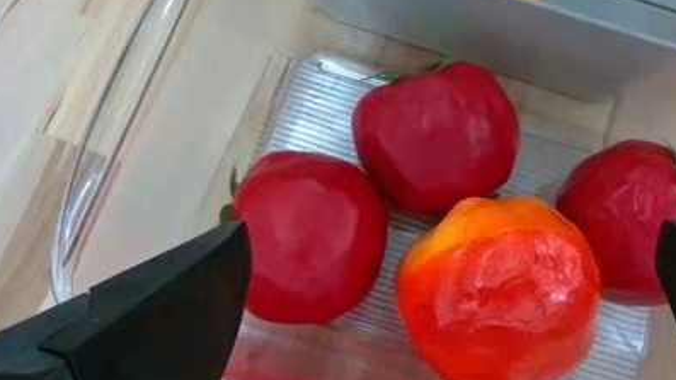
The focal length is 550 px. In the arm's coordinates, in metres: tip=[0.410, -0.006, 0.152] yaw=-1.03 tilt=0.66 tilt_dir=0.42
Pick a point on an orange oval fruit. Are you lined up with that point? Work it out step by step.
Orange oval fruit: pixel (498, 273)
Where the gripper would land if lowered straight down: (411, 284)
Gap right in the picture ≈ 0.028 m
Gap up in the picture ≈ 0.003 m
Picture right, in the arm's axes = (cos(yaw), sin(yaw)) = (cos(-1.03), sin(-1.03)) = (0.515, -0.857)
Picture up, in the arm's axes = (-sin(yaw), cos(yaw)) = (0.857, 0.515)
Move = gap right * picture right + gap up * picture up = 0.028 * (0.515, -0.857) + 0.003 * (0.857, 0.515) = (0.017, -0.022) m
Goal = tip + move = (0.410, -0.006) + (0.017, -0.022) = (0.427, -0.028) m
Length of the move = sqrt(0.017^2 + (-0.022)^2) = 0.028 m
Lined up (within 0.02 m)? 0.028 >= 0.02, so no
